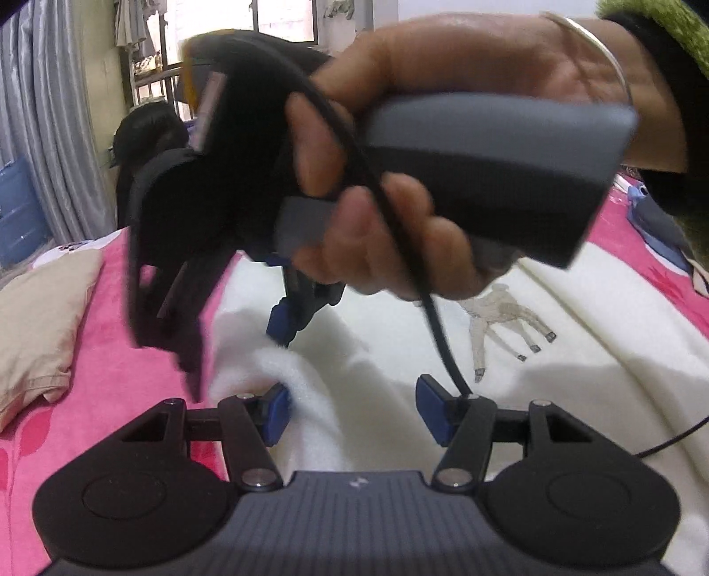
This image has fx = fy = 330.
1. how far is it point (344, 67) to point (79, 309)
A. 490 millimetres
B. 349 millimetres
B.
2. Along the viewing direction, how far away is point (79, 309)?
A. 155 millimetres
B. 717 millimetres
C. 431 millimetres
D. 259 millimetres
D.
3. Need depth of point (130, 120) from the camera.
A. 536 millimetres
B. 1110 millimetres
C. 259 millimetres
A.
4. From this vantage point, how far off is point (344, 67)?
A. 83 millimetres
B. 52 millimetres
A.
